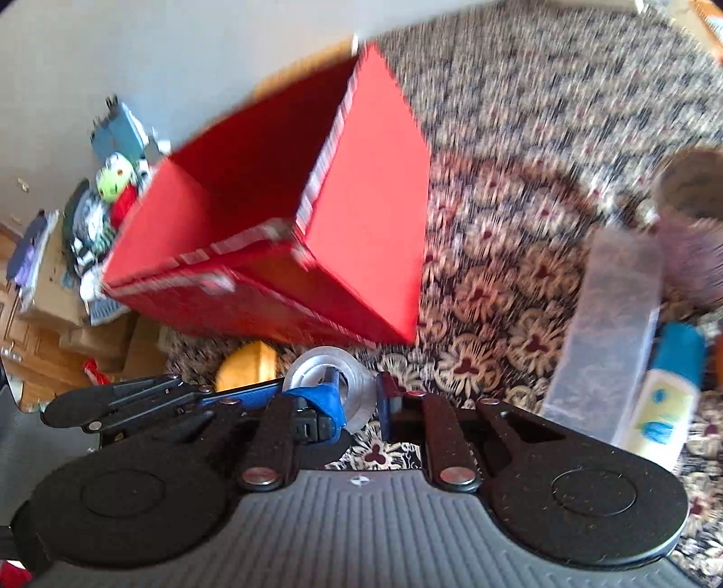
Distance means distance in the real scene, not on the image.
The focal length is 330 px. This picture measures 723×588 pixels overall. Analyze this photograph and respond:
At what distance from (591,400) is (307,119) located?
30.4 cm

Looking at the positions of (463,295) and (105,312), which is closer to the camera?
(463,295)

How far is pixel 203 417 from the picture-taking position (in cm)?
7.6

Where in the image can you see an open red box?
[280, 226]

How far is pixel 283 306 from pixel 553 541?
6.97 inches

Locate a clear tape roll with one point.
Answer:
(362, 392)

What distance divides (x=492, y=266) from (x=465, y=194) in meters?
0.072

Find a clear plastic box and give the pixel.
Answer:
(606, 326)

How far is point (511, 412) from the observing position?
0.078 m

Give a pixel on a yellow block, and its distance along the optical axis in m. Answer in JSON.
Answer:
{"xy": [246, 367], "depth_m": 0.260}

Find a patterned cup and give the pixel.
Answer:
(692, 226)

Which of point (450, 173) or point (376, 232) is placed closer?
point (376, 232)

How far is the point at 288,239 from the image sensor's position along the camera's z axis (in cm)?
13.3

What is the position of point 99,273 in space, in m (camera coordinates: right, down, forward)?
(-0.707, -0.057, 0.707)

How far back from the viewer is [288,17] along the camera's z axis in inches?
18.63

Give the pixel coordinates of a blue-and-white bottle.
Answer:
[669,389]

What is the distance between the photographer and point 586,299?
17.4 centimetres

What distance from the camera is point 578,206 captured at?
20.7 cm

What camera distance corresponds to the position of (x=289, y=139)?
29.5cm

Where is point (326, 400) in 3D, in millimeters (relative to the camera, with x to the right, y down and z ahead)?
(-11, 33, 101)

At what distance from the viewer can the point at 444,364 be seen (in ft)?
0.705

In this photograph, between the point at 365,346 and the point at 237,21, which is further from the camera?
the point at 237,21

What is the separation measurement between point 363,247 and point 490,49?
1.225ft
